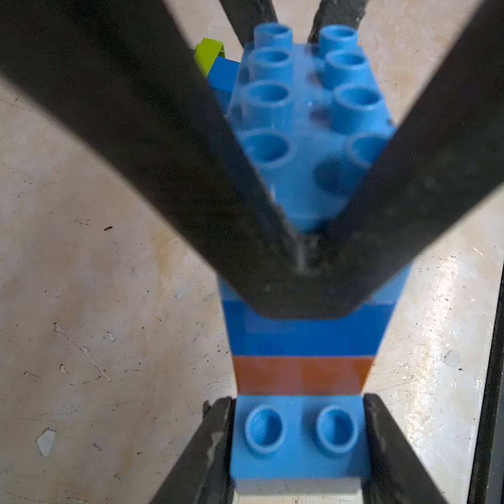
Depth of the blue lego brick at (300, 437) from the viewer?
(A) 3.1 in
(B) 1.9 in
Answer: (A) 3.1 in
